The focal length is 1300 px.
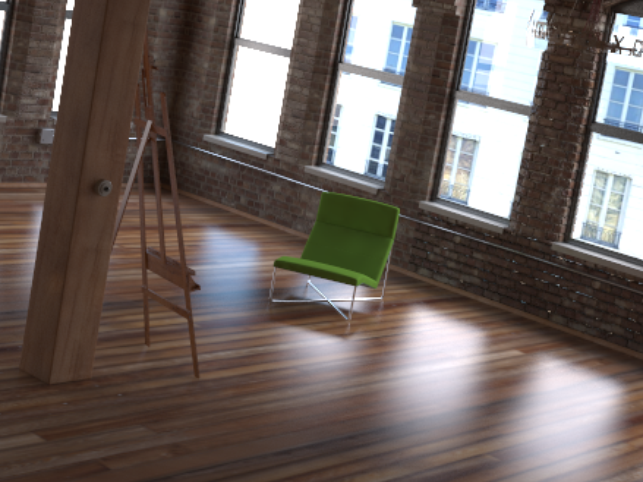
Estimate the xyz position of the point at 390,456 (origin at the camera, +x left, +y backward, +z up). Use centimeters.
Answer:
(-38, -723, -118)

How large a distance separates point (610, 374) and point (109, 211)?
416 centimetres

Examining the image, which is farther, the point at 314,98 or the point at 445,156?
the point at 314,98

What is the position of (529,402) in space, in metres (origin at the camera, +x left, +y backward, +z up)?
(-1.39, -8.63, -1.07)

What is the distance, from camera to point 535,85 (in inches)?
436

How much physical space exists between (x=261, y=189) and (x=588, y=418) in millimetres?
5477

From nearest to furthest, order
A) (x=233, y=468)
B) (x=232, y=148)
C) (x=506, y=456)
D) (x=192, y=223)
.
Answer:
(x=233, y=468)
(x=506, y=456)
(x=192, y=223)
(x=232, y=148)

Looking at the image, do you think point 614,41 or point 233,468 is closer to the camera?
point 233,468

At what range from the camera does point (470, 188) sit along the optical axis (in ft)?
37.9

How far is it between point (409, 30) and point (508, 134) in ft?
5.00

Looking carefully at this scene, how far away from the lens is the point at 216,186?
13.6 m

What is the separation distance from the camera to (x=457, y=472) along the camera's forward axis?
7.15 meters

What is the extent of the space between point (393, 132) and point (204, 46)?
8.62ft

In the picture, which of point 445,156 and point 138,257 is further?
point 445,156

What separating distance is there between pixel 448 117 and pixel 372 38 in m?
1.23

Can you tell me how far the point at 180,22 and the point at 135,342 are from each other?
235 inches

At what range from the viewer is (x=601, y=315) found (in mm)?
10495

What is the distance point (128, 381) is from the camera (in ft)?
25.5

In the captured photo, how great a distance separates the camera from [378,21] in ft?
40.2

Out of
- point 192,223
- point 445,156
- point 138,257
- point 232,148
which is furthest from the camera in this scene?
point 232,148

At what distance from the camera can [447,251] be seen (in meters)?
11.5

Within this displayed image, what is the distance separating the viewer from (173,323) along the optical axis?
9116 mm

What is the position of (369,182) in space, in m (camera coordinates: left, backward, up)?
(-0.46, -12.33, 0.56)
